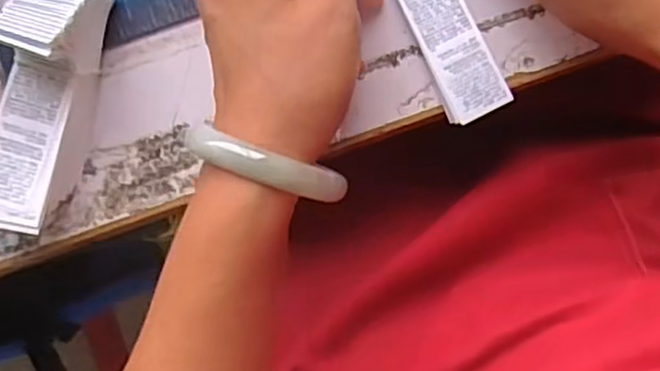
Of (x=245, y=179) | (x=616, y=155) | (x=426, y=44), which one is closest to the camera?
(x=245, y=179)

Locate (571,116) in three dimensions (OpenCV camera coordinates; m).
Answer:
(0.171, -0.048, 0.436)

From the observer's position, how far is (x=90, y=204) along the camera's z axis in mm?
373

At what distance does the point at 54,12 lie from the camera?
32.6 centimetres

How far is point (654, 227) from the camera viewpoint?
35.4cm

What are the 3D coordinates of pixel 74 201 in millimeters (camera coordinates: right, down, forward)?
(-129, 5, 373)

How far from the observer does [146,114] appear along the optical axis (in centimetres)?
36.6

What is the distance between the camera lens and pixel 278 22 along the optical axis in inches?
10.44

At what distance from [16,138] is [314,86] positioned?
0.169m

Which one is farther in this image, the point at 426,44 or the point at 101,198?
the point at 101,198

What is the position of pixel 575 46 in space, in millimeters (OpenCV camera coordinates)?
(130, -74, 323)

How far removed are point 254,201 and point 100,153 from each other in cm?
14.1

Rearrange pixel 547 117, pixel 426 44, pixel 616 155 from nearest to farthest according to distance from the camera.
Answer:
pixel 426 44 < pixel 616 155 < pixel 547 117

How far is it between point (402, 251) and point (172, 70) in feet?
0.536

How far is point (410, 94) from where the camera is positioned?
341 millimetres

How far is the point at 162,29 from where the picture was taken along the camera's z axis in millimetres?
363

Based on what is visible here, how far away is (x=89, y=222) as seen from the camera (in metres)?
0.373

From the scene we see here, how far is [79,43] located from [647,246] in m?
0.321

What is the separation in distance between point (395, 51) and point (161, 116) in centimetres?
12.8

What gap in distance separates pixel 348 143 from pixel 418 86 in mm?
48

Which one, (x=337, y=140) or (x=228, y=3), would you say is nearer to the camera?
(x=228, y=3)

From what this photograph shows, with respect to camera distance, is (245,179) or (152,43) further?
(152,43)

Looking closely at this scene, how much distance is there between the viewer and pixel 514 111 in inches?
17.83
